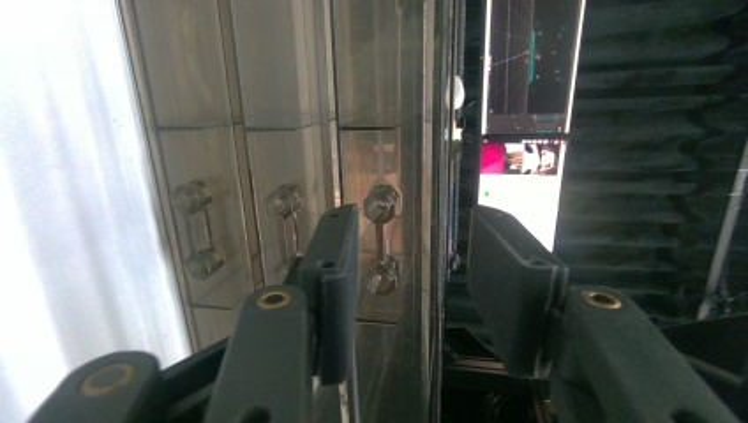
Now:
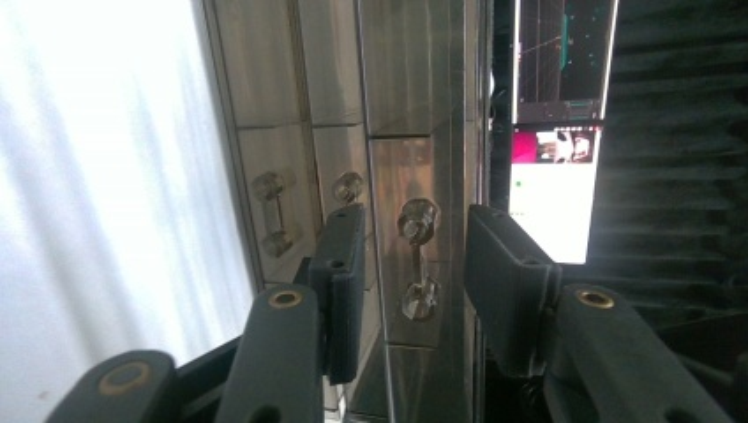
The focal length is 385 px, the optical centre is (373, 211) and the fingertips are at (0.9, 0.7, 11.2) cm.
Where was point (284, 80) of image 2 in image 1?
[212, 74]
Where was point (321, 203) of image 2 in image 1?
[257, 217]
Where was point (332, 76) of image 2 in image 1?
[276, 76]
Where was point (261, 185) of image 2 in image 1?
[183, 196]
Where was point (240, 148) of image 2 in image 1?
[162, 152]
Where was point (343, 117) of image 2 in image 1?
[287, 119]
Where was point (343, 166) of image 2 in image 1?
[283, 175]
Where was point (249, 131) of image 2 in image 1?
[172, 132]
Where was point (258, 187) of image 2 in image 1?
[179, 198]
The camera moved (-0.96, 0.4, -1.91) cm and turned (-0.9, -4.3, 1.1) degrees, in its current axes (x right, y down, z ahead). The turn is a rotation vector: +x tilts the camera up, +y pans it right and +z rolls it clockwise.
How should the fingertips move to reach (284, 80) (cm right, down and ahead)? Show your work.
Match in image 1: (212, 74)
Lens distortion: small
Corrected for the turn = (212, 74) rotated by (0.9, 4.3, -1.1) degrees = (242, 74)
Disparity in x = 242 - 284 = -42 px
Pixels from centre = 242 - 373 = -131 px
Depth = (focal length * move right - pixels from centre * move ahead) / disparity = (385 * (-0.96) - (-131) * (-1.91)) / (-42) = (-369.6 - 250.21) / (-42) = -619.81 / (-42) = 14.8 cm
Right of the camera = (x - centre x) * depth / focal length = (284 - 373) * 14.8 / 385 = -3.4 cm
Down from the camera = (y - centre y) * depth / focal length = (80 - 211) * 14.8 / 385 = -5.0 cm
Offset = (right, down, depth) - fingertips = (-3.4, -5.0, 14.8) - (0.9, 0.7, 11.2) = (-4.3, -5.7, 3.6) cm
If I closed now, would that point be between the fingertips? no
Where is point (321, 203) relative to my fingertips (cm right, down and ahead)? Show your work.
Match in image 1: (257, 217)
Lens distortion: small
Corrected for the turn = (257, 217) rotated by (0.9, 4.3, -1.1) degrees = (288, 213)
Disparity in x = 288 - 321 = -33 px
Pixels from centre = 288 - 373 = -85 px
Depth = (focal length * move right - pixels from centre * move ahead) / disparity = (385 * (-0.96) - (-85) * (-1.91)) / (-33) = (-369.6 - 162.35) / (-33) = -531.95 / (-33) = 16.1 cm
Right of the camera = (x - centre x) * depth / focal length = (321 - 373) * 16.1 / 385 = -2.2 cm
Down from the camera = (y - centre y) * depth / focal length = (203 - 211) * 16.1 / 385 = -0.3 cm
Offset = (right, down, depth) - fingertips = (-2.2, -0.3, 16.1) - (0.9, 0.7, 11.2) = (-3.1, -1.0, 4.9) cm
If I closed now, would that point be between the fingertips? no
